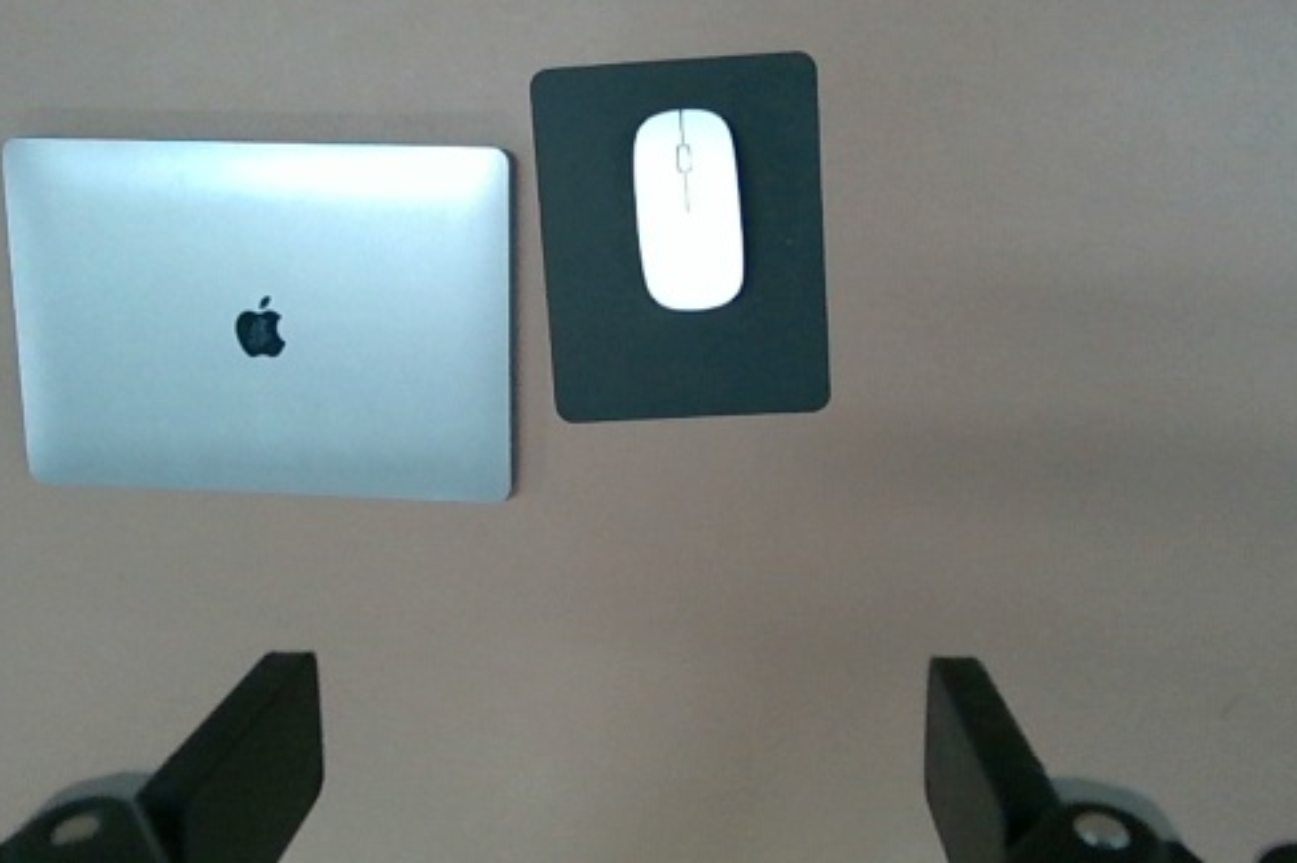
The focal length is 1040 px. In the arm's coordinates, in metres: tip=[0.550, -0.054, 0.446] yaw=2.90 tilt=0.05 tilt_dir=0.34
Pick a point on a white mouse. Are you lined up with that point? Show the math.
White mouse: at (683, 150)
Where the gripper would land: (705, 335)
Offset right in the image ≈ -0.011 m
Offset up in the image ≈ 0.107 m
Image right, in the arm's axes = (cos(yaw), sin(yaw)) = (cos(2.90), sin(2.90)) = (-0.971, 0.239)
Image up, in the arm's axes = (-sin(yaw), cos(yaw)) = (-0.239, -0.971)
Move = offset right × image right + offset up × image up = -0.011 × (-0.971, 0.239) + 0.107 × (-0.239, -0.971) = (-0.015, -0.107) m
New position = tip + move = (0.550, -0.054) + (-0.015, -0.107) = (0.535, -0.161) m
Length of the move = √((-0.015)² + (-0.107)²) = 0.108 m
Lined up (within 0.02 m)? 0.108 ≥ 0.02, so no
